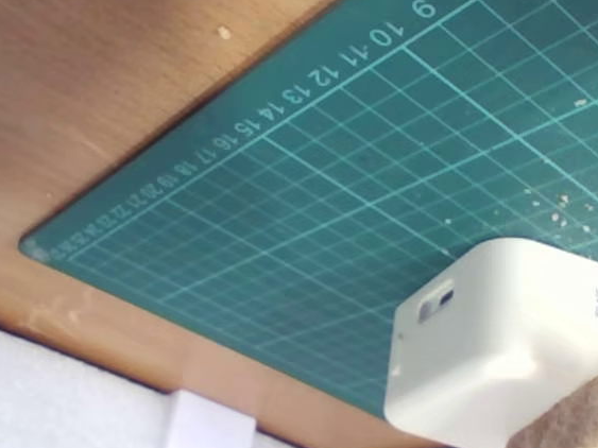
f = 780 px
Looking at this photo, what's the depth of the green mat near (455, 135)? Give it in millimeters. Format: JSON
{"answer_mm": 288}
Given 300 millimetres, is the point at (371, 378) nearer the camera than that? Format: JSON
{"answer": false}
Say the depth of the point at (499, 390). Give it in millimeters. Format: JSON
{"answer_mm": 326}
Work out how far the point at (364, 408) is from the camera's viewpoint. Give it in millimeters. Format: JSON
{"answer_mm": 545}
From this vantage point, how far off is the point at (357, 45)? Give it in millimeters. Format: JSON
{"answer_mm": 258}
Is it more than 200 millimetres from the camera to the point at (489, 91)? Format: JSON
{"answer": true}
